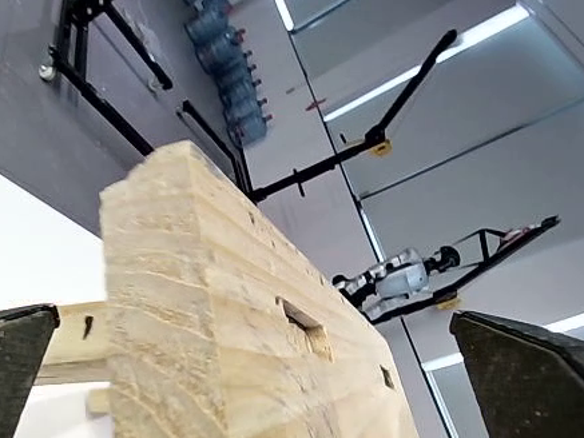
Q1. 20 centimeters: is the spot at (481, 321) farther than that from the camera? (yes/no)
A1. no

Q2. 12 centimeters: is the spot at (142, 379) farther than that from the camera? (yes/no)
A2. no

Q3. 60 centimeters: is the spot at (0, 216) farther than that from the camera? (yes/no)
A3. no

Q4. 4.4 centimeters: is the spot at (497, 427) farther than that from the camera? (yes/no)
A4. yes

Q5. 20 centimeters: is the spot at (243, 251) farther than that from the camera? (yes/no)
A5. no

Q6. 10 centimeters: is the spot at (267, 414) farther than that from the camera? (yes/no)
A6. no

